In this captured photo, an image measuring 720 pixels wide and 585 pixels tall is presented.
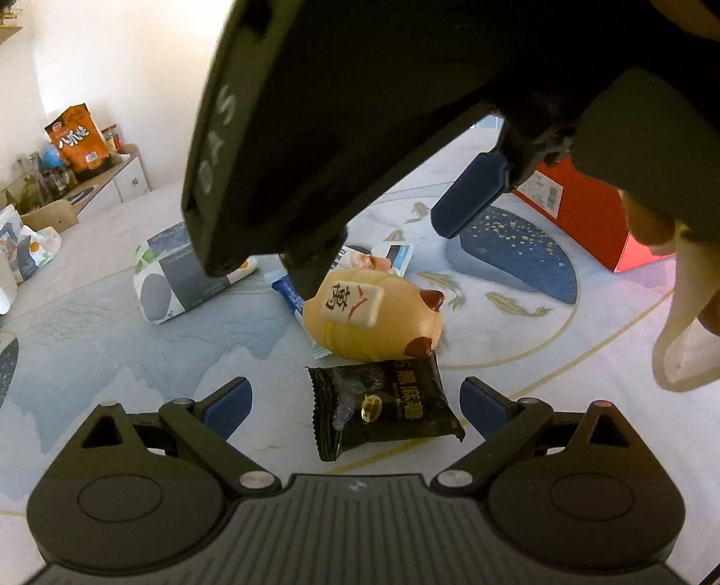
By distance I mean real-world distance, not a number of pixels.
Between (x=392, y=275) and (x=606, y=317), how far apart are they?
0.603 ft

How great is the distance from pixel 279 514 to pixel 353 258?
22.4 centimetres

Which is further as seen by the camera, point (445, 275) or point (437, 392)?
point (445, 275)

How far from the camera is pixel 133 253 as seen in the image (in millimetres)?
363

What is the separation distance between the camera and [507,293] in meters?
0.241

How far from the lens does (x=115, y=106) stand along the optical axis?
820 mm

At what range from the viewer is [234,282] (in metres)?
0.279

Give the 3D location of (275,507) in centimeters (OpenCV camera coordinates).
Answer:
(-1.5, 3.7, 5.1)

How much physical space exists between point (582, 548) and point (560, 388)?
16.4 cm

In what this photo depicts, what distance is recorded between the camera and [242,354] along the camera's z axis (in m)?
0.220

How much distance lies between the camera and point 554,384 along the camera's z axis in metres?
0.175

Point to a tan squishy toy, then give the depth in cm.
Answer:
[371, 320], 14.9 cm

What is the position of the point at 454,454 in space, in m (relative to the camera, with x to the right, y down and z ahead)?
(0.050, 0.078, 0.154)

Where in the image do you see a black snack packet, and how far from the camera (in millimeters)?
(382, 412), 146 millimeters

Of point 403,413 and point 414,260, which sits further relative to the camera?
point 414,260

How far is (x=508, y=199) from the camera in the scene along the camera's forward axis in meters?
0.370

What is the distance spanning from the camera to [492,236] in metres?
0.304

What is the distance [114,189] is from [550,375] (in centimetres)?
104.3
